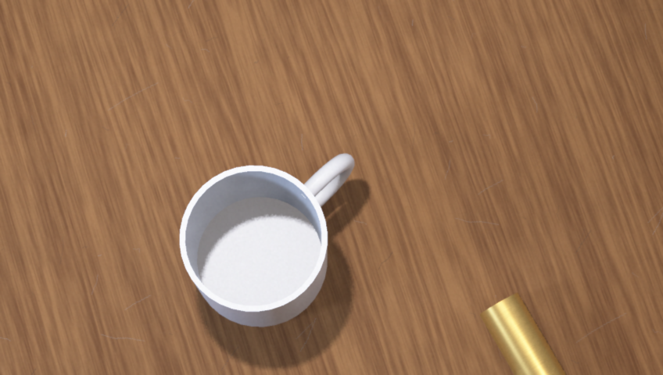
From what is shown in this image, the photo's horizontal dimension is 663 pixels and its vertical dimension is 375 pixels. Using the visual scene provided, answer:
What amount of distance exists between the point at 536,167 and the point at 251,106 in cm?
18.3

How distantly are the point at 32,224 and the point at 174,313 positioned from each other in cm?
10.5

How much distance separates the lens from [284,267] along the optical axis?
963 millimetres

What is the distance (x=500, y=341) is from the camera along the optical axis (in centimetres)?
93.9

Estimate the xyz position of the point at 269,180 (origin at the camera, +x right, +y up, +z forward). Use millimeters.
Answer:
(-36, 4, 913)

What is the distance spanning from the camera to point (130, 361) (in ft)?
3.137

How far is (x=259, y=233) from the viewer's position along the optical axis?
96.7cm

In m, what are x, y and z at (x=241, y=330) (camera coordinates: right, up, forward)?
(-0.055, -0.088, 0.960)

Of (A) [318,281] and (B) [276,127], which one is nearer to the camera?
(A) [318,281]

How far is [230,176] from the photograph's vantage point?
892mm

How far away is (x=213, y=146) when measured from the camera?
98.1 cm

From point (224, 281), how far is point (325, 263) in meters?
0.074

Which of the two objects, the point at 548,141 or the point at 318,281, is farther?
the point at 548,141

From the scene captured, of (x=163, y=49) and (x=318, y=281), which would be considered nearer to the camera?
(x=318, y=281)

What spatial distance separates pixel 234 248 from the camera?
3.167ft

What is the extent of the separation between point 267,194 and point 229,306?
0.106 m

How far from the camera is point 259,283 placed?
3.154 ft
